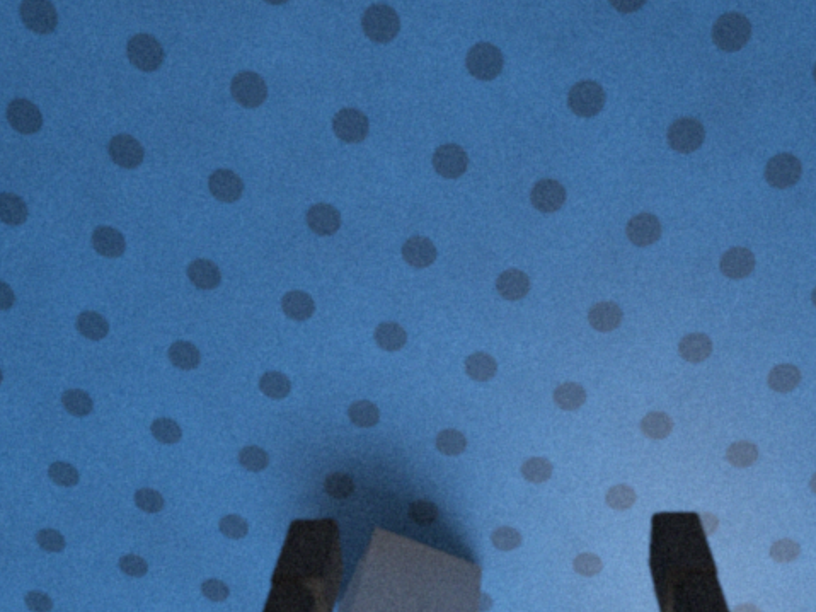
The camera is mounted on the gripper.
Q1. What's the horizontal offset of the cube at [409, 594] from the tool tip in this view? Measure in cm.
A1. Seen from the wrist camera, the cube at [409, 594] is offset from the fingertips by 3.1 cm left.

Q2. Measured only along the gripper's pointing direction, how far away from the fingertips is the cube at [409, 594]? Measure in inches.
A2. To be level with the cube at [409, 594], the gripper must still advance 3.5 in.

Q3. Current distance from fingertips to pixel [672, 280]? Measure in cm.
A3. The straight-line distance between the gripper tips and pixel [672, 280] is 12.8 cm.

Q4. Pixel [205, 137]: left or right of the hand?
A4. In the photo, pixel [205, 137] is found to the left of the gripper.

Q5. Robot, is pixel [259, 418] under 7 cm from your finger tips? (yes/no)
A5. No.

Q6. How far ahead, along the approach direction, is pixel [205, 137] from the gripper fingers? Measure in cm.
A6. Measured along the approach axis, the fingertips are short of pixel [205, 137] by 12.1 cm.

